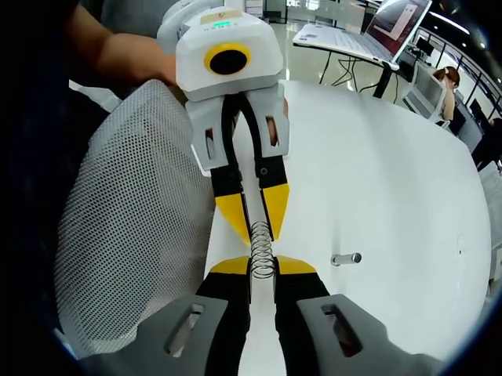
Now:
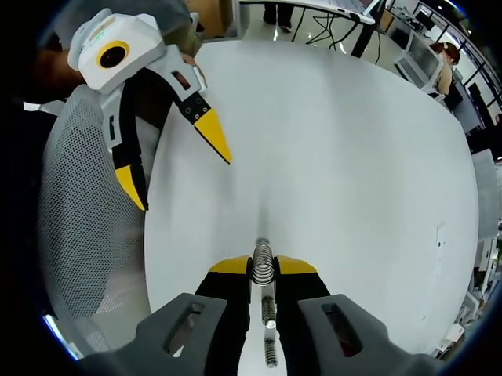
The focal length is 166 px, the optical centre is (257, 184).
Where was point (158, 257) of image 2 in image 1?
hidden
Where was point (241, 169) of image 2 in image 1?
[313, 198]
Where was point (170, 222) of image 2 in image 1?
[244, 248]
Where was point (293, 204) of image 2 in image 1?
[356, 226]
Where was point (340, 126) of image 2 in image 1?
[379, 162]
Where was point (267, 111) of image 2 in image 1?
[326, 149]
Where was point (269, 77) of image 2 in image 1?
[320, 119]
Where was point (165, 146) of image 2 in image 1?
hidden
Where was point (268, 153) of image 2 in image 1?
[333, 185]
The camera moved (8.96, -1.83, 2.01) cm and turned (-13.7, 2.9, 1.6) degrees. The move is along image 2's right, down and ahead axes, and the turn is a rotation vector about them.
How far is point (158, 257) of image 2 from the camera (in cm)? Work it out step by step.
In image 1: hidden, so can't triangulate
Depth ≈ 18.3 cm
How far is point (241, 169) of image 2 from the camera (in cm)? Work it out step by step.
In image 1: (313, 198)
Lens distortion: small
Corrected for the turn = (313, 198) rotated by (13.7, -2.9, -1.6) degrees = (304, 157)
Parallax in x = 304 − 241 = 63 px
Pixels from centre = 304 − 257 = 47 px
Depth = (focal length × move right − pixels from centre × move ahead) / parallax = (166 × 8.96 − 47 × 2.01) / 63 = (1487.36 − 94.47) / 63 = 1392.89 / 63 = 22.1 cm
